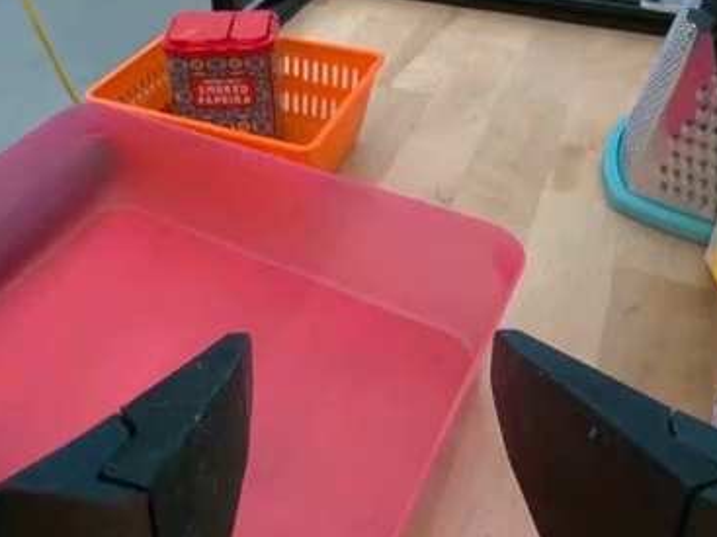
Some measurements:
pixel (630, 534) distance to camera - 2.8in
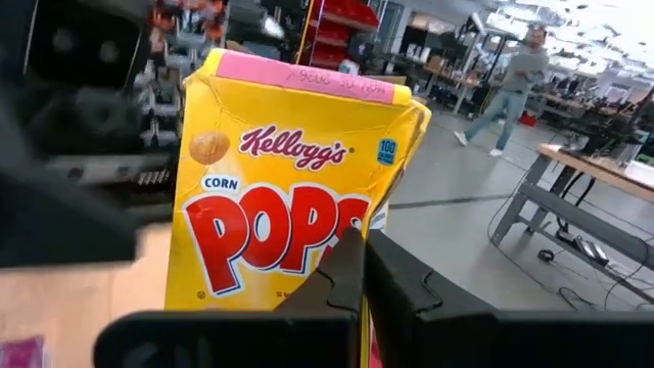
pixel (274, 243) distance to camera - 4.2in
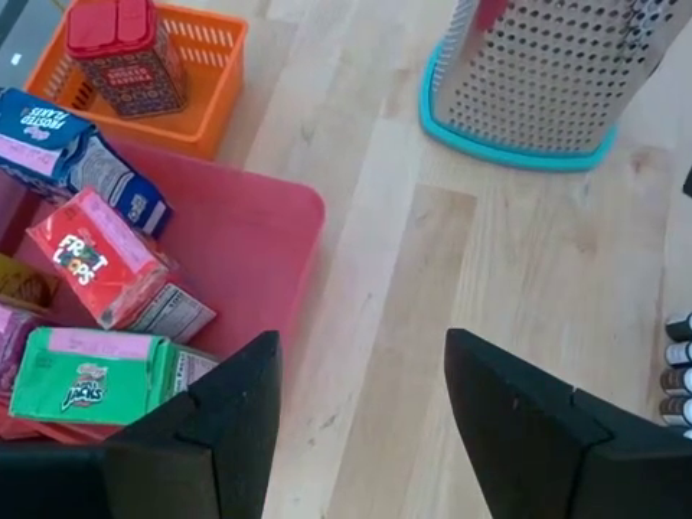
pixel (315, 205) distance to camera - 12.1in
